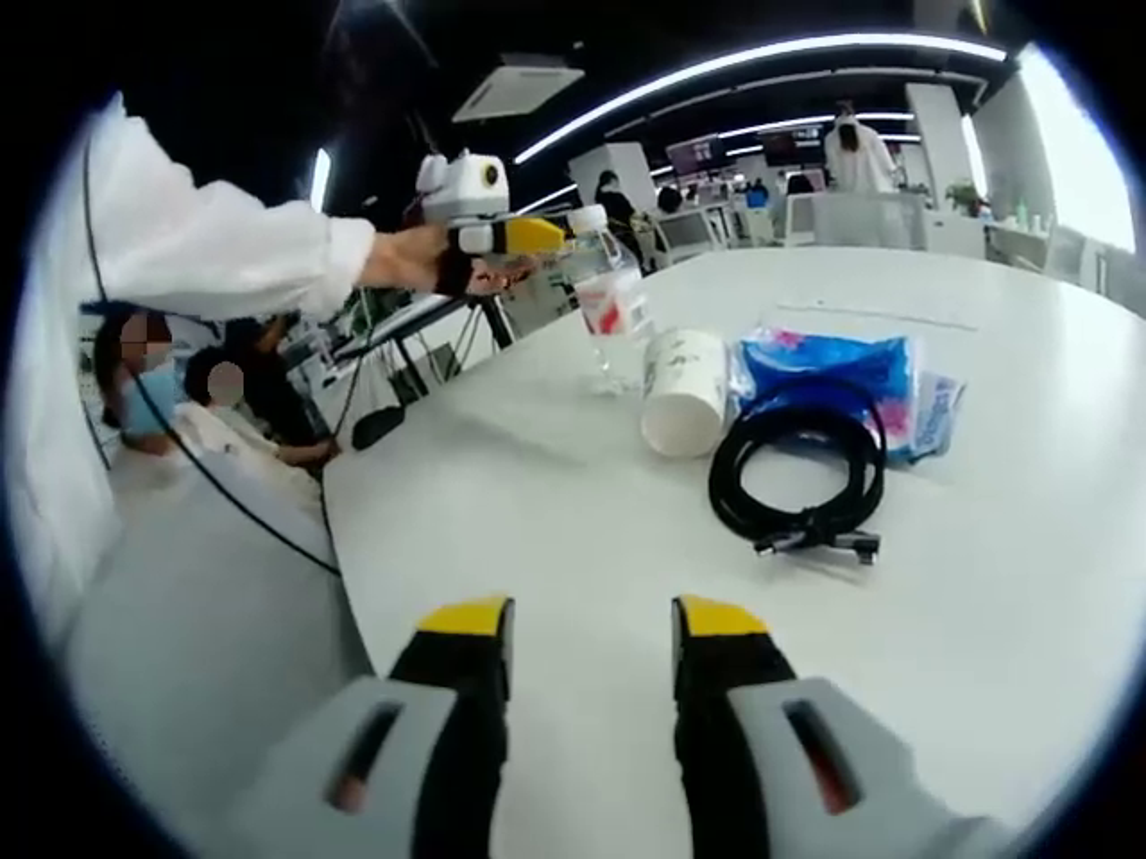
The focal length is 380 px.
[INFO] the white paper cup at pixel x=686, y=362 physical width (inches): 2.0
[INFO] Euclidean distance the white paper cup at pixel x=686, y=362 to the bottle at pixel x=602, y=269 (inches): 4.6
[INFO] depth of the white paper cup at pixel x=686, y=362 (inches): 9.4
